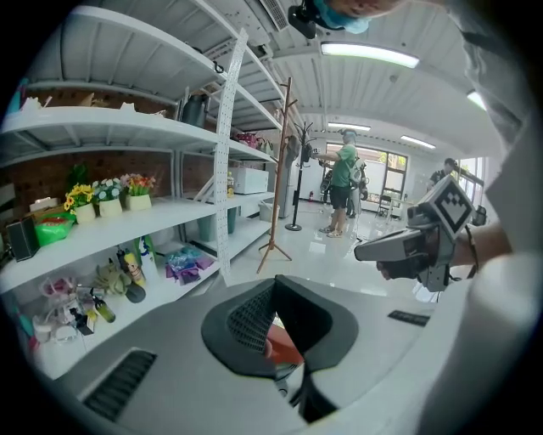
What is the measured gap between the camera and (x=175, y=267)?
637 mm

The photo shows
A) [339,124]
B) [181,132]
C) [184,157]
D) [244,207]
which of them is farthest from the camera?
[339,124]

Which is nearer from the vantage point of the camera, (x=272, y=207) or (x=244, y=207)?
(x=272, y=207)

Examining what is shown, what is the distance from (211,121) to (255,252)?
5.086ft

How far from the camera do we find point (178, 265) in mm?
656

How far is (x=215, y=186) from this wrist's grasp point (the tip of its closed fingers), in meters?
0.76

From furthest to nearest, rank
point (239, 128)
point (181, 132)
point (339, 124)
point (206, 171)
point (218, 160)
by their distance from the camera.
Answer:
1. point (339, 124)
2. point (239, 128)
3. point (206, 171)
4. point (218, 160)
5. point (181, 132)

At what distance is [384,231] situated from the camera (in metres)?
2.44

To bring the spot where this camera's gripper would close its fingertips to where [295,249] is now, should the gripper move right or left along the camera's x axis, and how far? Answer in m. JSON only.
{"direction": "right", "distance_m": 0.249}

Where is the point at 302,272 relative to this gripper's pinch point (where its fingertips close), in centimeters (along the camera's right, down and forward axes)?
(25.4, 45.8, 102.3)

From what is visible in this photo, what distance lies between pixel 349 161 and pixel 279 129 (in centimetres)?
106.7

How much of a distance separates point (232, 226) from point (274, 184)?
1.48 meters

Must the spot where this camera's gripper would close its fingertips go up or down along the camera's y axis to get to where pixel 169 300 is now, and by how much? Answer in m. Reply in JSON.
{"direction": "down", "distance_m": 0.383}

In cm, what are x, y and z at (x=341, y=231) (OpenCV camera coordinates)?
(111.7, 22.8, 198.9)

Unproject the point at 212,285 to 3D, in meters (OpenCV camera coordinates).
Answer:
(-0.227, 0.249, 0.410)

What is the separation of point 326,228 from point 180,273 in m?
2.12

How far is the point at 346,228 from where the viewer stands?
237.8 cm

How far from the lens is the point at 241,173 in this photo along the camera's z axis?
1.12 metres

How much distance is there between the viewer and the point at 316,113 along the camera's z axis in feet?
8.94

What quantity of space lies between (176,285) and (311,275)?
1055 millimetres

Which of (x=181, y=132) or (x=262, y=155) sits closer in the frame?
(x=181, y=132)

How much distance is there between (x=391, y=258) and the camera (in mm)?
146

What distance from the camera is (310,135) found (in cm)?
438.8

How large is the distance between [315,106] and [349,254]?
11.855 feet

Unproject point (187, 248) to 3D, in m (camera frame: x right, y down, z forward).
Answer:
(-0.644, 0.226, 0.824)

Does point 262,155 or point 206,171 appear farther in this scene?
point 206,171

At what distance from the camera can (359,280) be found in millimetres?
1021
